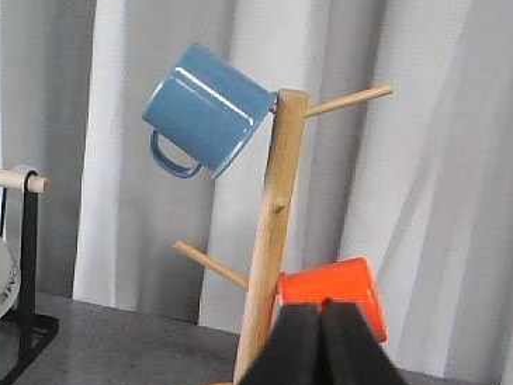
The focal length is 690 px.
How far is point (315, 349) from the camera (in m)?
0.095
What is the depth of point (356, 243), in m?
0.666
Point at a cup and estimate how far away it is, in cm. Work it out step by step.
Pixel: (204, 107)
Edges: (156, 89), (242, 147)
Size in the image = sqrt((242 - 156)**2 + (147 - 89)**2) = 104 px
Physical size ~ 6.7 cm
Depth = focal length * physical size / size in the image = 690 * 6.7 / 104 = 44.5 cm
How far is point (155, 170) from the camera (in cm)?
69.5
